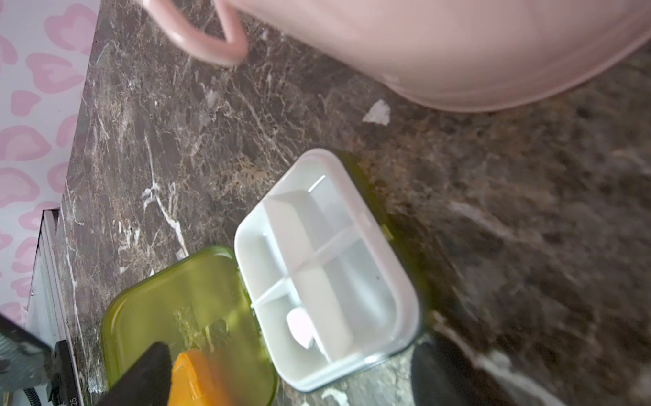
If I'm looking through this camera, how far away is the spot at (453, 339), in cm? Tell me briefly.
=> It's roughly 10.5 centimeters from the lens.
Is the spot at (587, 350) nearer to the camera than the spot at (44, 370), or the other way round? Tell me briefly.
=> The spot at (587, 350) is closer to the camera.
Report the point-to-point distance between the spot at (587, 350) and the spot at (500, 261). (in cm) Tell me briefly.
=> The distance is about 2.4 centimeters.
